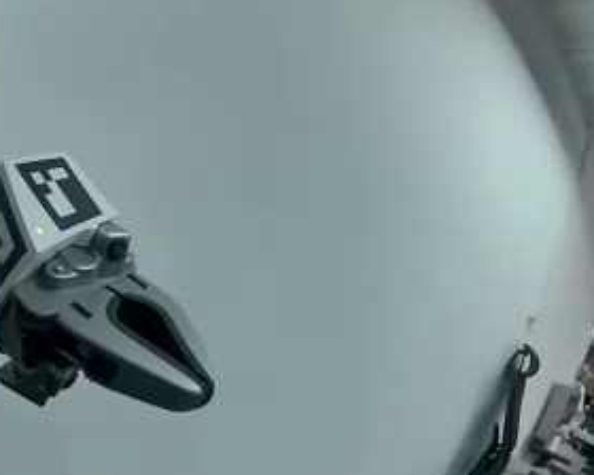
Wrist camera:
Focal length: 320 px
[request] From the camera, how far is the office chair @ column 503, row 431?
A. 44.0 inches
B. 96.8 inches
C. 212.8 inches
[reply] A
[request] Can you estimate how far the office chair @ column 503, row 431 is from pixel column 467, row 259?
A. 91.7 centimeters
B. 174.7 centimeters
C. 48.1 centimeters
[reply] A
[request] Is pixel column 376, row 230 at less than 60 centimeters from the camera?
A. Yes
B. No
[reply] B
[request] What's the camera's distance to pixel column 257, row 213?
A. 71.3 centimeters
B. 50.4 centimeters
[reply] A
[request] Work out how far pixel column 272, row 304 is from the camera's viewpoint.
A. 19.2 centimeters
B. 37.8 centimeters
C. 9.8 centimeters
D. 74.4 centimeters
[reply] D
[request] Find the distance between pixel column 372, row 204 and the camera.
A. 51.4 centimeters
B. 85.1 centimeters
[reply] B
